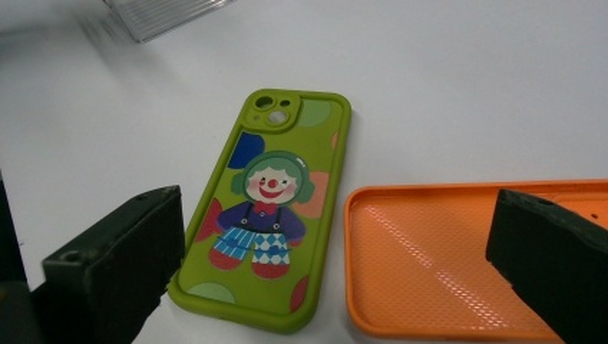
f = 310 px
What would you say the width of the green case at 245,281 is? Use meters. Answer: 0.074 m.
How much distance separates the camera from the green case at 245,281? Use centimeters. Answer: 14.7 cm.
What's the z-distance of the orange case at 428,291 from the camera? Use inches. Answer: 5.7 in.
